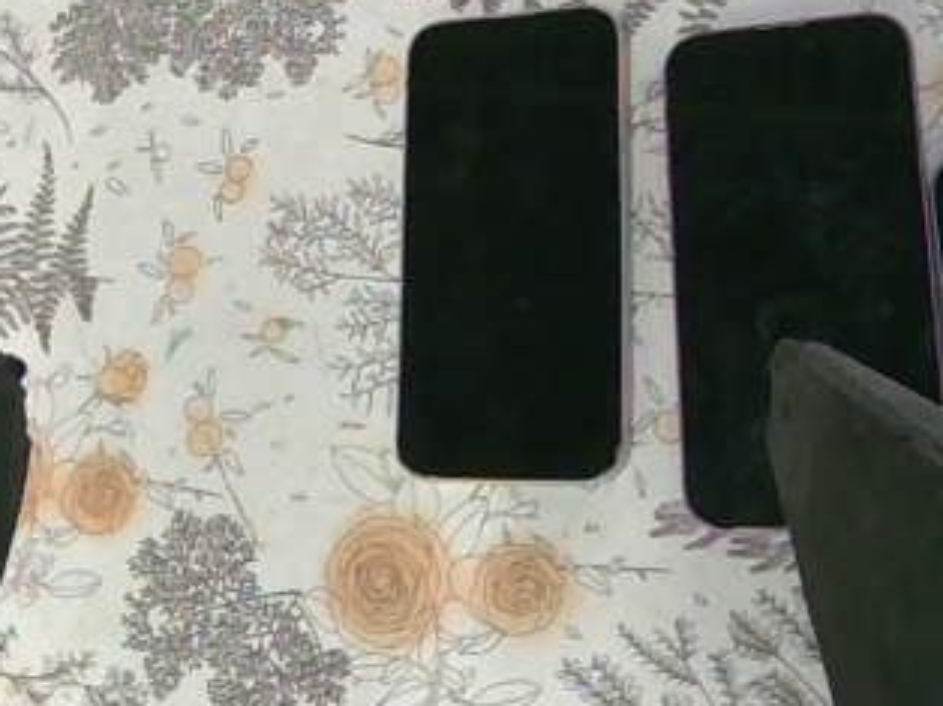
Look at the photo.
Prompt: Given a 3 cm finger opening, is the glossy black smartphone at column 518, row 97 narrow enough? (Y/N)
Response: N

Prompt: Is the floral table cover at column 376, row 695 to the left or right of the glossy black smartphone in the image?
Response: left

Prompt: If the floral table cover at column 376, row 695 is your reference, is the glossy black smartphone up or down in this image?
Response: up

